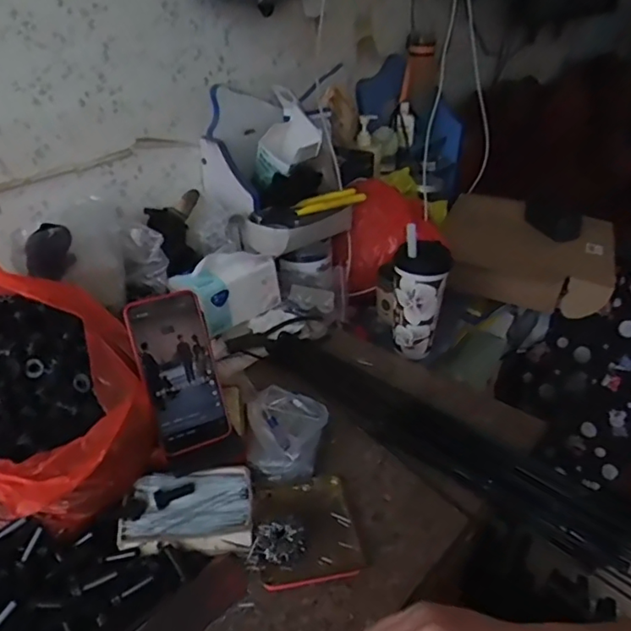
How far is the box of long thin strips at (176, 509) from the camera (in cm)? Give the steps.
Edge pixels: (118, 522), (252, 521)
True size ≈ 13.4 cm
Size in pixels = √((252 − 118)² + (522 − 521)²) = 134 px
Focal length ≈ 560 px
Distance from the camera = focal length × true size ÷ size in pixels = 560 × 13.4 ÷ 134 = 56.0 cm
